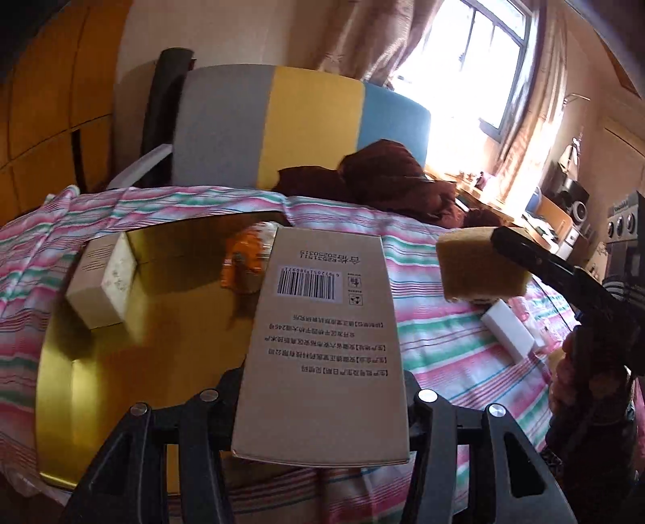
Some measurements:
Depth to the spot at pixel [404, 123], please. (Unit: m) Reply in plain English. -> Relative to the camera, the spot at pixel [404, 123] sits at a depth of 0.887 m.
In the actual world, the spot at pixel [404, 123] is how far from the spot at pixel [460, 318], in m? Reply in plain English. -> A string stretched from the spot at pixel [404, 123] to the spot at pixel [460, 318] would measure 0.965 m.
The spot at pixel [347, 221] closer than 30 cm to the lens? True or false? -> false
